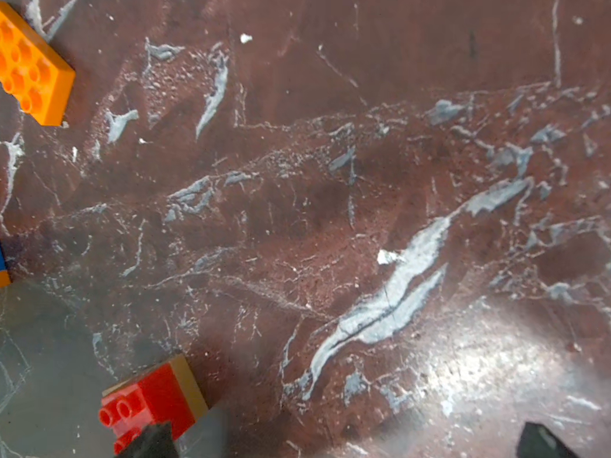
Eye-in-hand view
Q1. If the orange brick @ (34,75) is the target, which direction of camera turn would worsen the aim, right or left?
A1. right

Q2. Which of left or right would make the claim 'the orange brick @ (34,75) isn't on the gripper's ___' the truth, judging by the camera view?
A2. right

